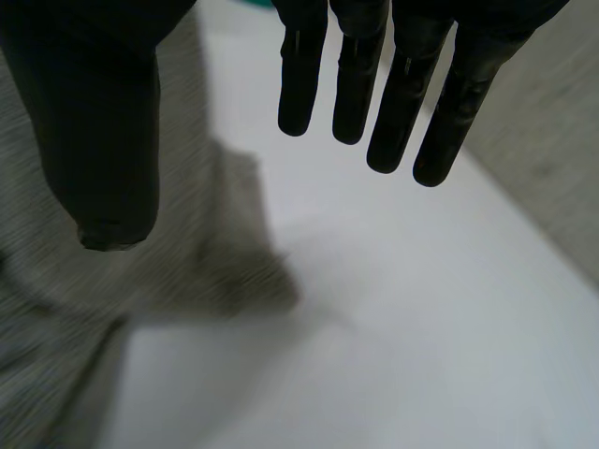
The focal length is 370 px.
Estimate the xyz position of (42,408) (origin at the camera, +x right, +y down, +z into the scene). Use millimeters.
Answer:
(-125, 92, 180)

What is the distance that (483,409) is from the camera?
309 millimetres

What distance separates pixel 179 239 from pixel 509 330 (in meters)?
0.357

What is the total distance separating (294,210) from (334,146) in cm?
14.2

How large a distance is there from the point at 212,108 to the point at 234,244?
17.1 cm

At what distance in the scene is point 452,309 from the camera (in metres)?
0.371

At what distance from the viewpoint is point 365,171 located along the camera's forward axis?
0.453m

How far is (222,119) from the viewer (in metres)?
0.382

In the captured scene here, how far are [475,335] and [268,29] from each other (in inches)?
20.44

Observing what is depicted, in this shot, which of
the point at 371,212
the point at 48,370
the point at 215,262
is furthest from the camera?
the point at 371,212

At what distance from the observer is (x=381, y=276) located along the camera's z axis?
1.146ft

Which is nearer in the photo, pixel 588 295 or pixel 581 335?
pixel 581 335

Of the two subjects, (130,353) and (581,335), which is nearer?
(130,353)

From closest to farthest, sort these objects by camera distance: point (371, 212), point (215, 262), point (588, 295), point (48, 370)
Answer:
point (48, 370) → point (215, 262) → point (371, 212) → point (588, 295)

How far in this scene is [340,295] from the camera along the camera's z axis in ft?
1.021

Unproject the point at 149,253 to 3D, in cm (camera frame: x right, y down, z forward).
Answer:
(-9.9, 2.1, 24.7)

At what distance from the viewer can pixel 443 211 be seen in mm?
489

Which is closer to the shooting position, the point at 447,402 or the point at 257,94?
the point at 447,402

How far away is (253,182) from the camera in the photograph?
345 mm

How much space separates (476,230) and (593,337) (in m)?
0.205

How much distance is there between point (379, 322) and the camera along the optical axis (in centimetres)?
31.3

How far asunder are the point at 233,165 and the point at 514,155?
0.520 m

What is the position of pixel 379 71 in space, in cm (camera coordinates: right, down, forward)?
(16.6, -30.0, 73.5)
